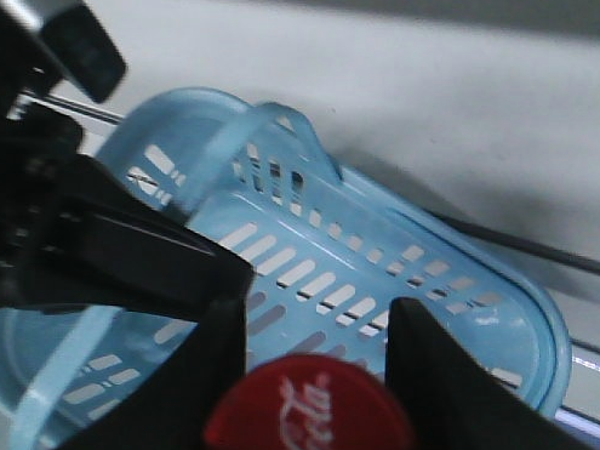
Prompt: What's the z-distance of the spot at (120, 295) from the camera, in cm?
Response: 20.4 cm

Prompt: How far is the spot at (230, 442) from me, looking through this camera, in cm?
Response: 7.3 cm

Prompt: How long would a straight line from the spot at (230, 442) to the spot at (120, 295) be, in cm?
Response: 14.1 cm

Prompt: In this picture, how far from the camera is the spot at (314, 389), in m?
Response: 0.083 m

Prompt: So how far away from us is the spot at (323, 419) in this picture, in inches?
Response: 3.1 in

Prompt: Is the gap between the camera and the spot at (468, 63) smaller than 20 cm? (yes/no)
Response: no

